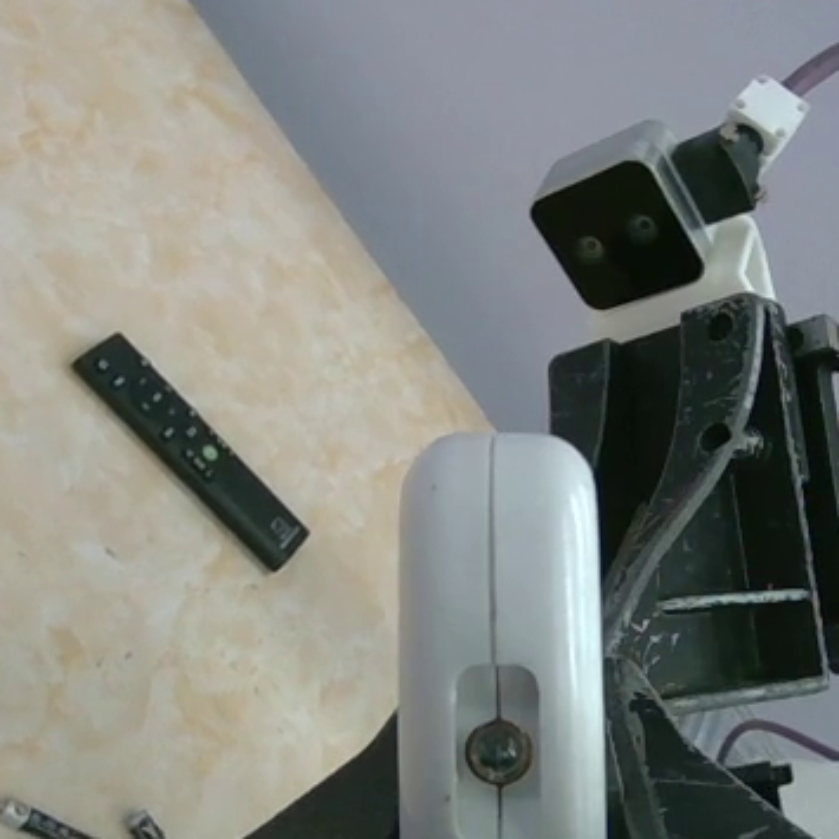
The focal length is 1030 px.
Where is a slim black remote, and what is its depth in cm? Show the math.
Pixel: (190, 450)
Edges: (93, 347), (294, 554)
Apparent span = √((294 - 93)² + (554 - 347)²) = 289 px
Real span ≈ 15.1 cm
Distance = focal length · real span / apparent span = 1030 · 15.1 / 289 = 53.8 cm
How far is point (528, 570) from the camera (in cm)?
8.5
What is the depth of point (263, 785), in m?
0.509
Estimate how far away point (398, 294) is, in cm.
80.6
